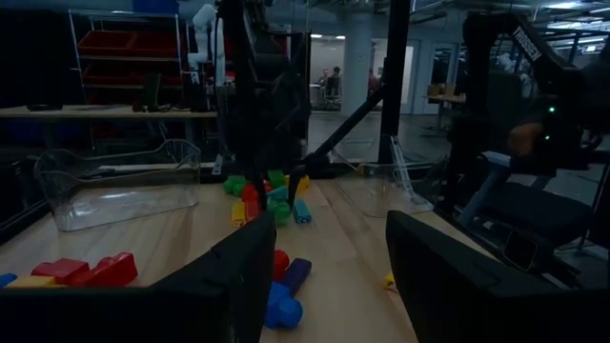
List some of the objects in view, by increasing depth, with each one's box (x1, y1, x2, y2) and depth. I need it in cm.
- blue plastic toy: [265, 258, 312, 329]; 31.0 cm
- red toy block: [31, 258, 90, 285]; 35.3 cm
- wooden desk: [0, 180, 486, 343]; 36.5 cm
- red toy block: [70, 252, 138, 288]; 37.0 cm
- purple toy block: [280, 258, 312, 296]; 38.3 cm
- yellow toy block: [232, 201, 246, 228]; 54.1 cm
- clear plastic bin: [34, 140, 200, 232]; 65.9 cm
- red storage bin: [77, 30, 135, 56]; 370.3 cm
- red storage bin: [83, 61, 142, 85]; 373.3 cm
- red storage bin: [129, 32, 186, 58]; 381.4 cm

